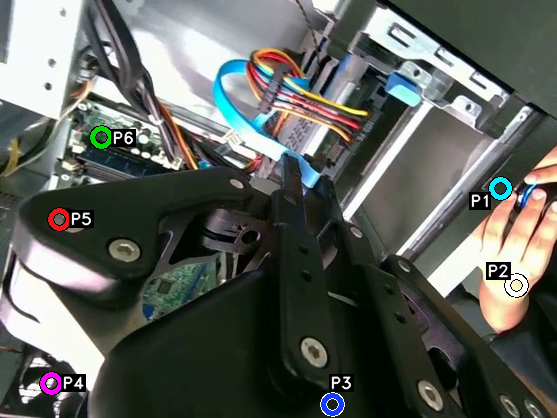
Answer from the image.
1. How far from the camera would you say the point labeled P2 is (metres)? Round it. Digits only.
0.43
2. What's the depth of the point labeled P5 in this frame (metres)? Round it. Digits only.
0.07
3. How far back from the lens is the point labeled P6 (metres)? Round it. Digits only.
0.30
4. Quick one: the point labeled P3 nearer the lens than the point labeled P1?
Yes
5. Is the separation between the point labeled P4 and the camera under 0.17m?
No
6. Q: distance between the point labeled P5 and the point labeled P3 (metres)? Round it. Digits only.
0.06
